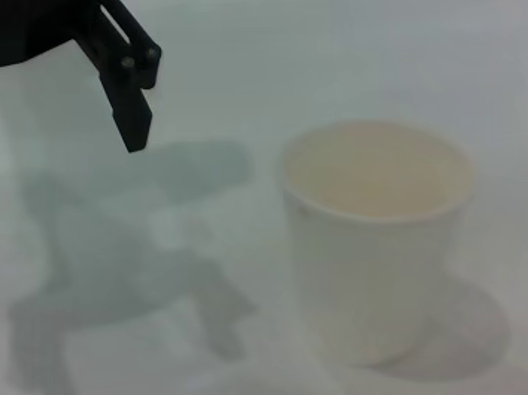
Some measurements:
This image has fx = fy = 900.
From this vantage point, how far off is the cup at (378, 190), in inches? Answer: 14.5 inches
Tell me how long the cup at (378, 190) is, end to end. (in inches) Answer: 3.9 inches
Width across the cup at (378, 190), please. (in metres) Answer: 0.059 metres
